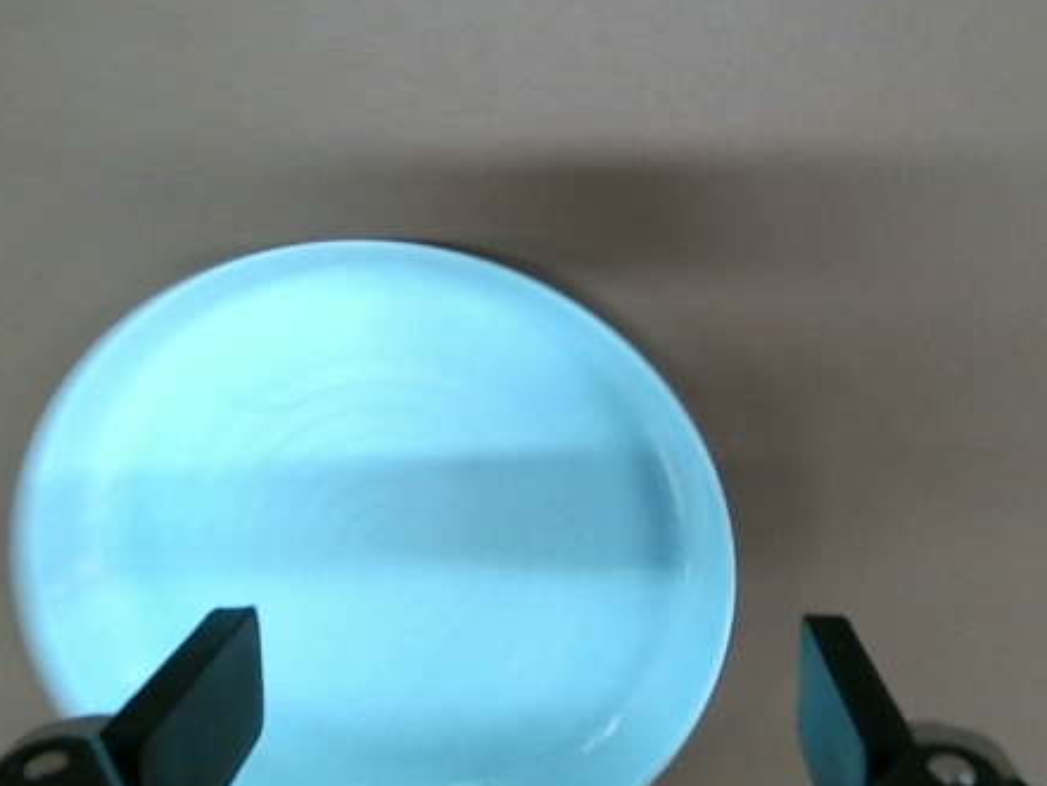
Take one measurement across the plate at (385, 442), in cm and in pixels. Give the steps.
Actual size ≈ 19.3 cm
Opposite edges: (15, 555), (732, 555)
Apparent size = 732 - 15 = 717 px
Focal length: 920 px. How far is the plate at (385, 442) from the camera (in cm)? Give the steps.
Depth = focal length * actual size / apparent size = 920 * 19.3 / 717 = 24.8 cm
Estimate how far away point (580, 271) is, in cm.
23.4
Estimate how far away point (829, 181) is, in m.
0.228
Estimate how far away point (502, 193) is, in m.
0.229
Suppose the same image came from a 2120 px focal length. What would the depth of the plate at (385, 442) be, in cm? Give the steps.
Depth = focal length * actual size / apparent size = 2120 * 19.3 / 717 = 57.1 cm
